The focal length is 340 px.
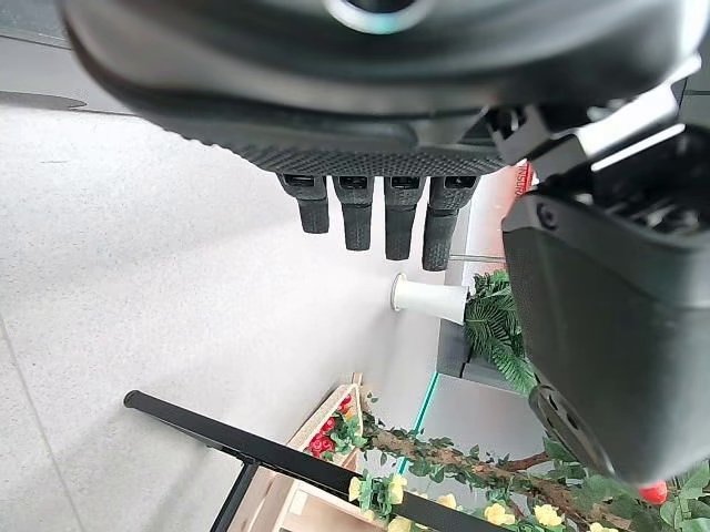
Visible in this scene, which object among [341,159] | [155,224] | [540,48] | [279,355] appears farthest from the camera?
[279,355]

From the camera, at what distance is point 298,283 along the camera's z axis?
108.2 centimetres

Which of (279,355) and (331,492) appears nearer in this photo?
(331,492)

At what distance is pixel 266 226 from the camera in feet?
2.96

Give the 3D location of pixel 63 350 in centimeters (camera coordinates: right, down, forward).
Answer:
(-47.8, 11.5, 51.4)

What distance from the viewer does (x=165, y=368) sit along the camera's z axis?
2.240ft

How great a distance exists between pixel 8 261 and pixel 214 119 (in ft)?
1.98

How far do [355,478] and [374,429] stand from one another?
1030mm

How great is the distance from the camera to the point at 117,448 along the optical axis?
607 mm

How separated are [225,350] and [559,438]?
86.6 cm

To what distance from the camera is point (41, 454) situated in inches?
19.61

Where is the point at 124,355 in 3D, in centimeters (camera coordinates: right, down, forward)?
(-44.5, 14.2, 60.1)

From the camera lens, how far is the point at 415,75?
0.05 m

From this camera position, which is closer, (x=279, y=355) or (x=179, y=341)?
(x=179, y=341)

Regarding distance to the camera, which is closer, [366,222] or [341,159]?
[341,159]

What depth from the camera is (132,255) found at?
0.59 meters

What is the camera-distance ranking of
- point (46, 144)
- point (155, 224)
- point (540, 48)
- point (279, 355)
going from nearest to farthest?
point (540, 48), point (46, 144), point (155, 224), point (279, 355)

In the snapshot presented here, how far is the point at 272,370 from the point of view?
1020 millimetres

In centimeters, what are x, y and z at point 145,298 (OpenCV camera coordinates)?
(-42.3, 4.2, 62.6)

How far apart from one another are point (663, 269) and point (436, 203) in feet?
0.31

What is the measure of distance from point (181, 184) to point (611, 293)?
2.487 ft

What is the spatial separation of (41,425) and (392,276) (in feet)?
5.09

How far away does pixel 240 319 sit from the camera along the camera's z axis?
86.6 cm
